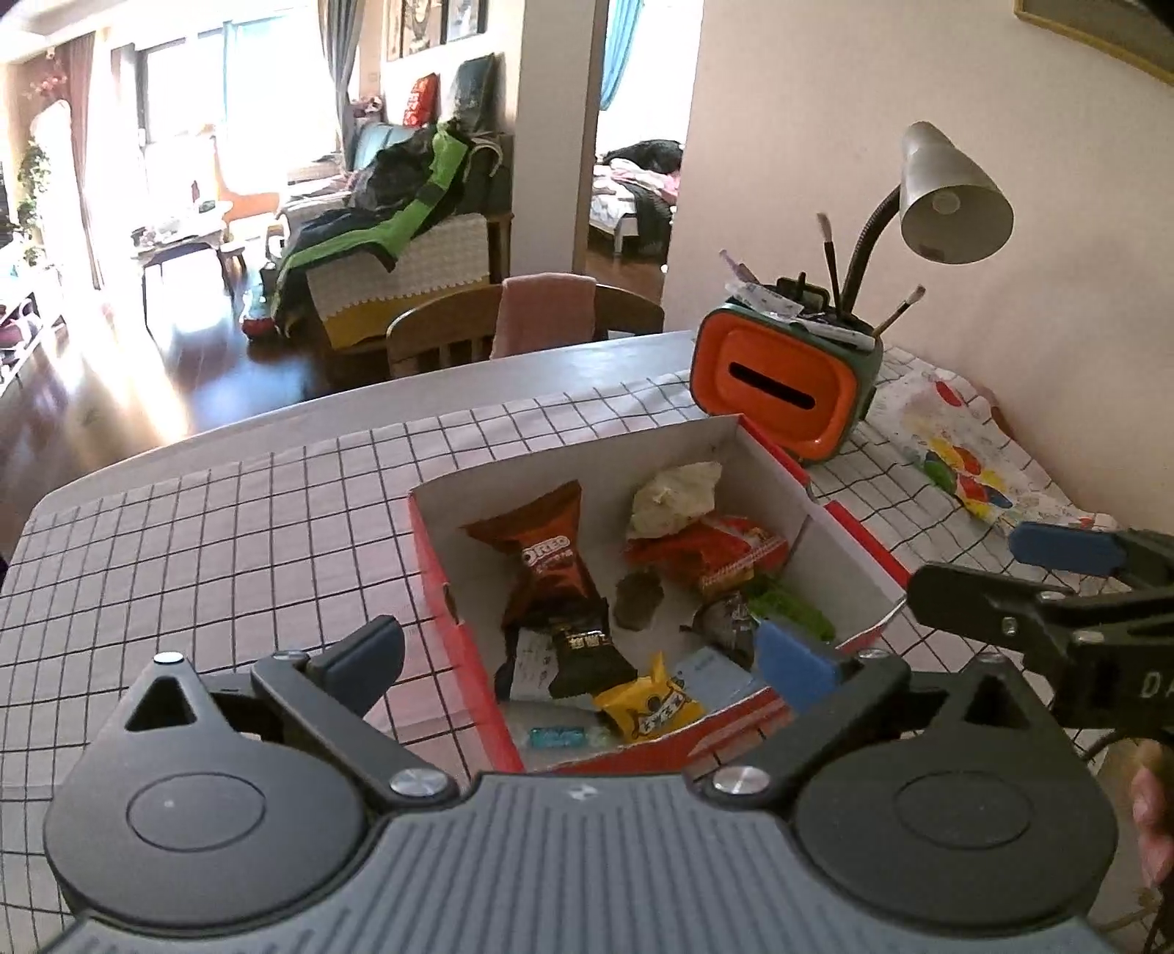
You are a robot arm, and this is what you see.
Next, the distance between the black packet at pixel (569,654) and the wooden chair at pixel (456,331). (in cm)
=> I'd say 64.8 cm.
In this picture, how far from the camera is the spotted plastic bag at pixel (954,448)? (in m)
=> Estimated at 0.612 m.
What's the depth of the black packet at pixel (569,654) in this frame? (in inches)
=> Somewhere near 13.1 in.
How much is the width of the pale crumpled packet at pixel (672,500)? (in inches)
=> Something like 2.7 in.
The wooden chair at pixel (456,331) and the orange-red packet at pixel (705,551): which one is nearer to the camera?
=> The orange-red packet is closer.
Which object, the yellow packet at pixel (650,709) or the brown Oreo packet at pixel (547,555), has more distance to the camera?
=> The brown Oreo packet lies farther out.
